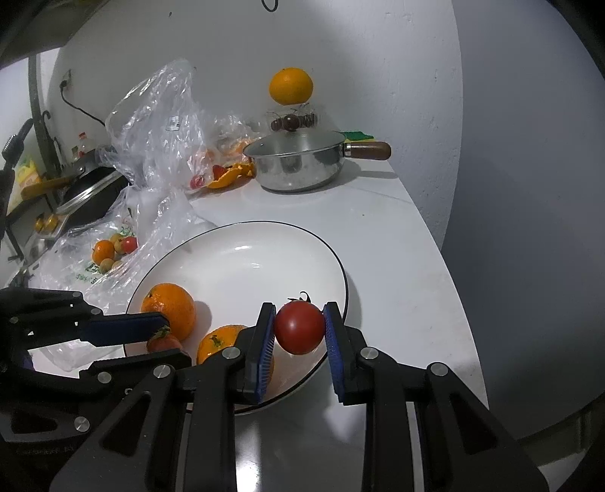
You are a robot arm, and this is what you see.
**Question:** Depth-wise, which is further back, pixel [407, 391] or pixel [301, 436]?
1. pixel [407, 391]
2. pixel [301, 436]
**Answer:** 2.

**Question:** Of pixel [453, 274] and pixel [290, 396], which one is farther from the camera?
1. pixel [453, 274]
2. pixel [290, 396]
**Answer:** 1.

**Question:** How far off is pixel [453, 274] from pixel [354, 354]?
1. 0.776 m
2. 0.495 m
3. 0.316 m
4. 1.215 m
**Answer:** 2.

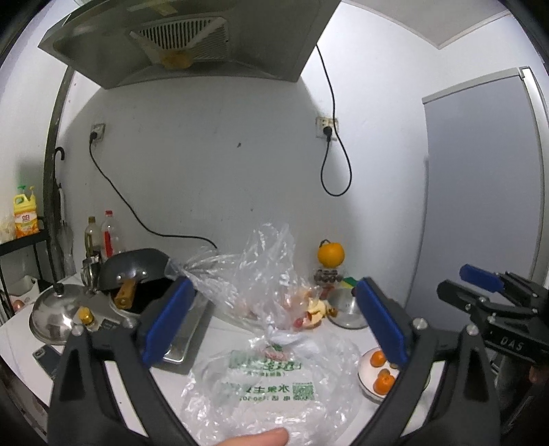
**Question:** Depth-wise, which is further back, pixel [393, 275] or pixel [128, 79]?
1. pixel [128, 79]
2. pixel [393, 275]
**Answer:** 2.

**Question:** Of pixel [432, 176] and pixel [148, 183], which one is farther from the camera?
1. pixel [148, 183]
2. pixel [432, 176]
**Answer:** 1.

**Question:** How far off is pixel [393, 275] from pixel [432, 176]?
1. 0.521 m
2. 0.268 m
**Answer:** 1.

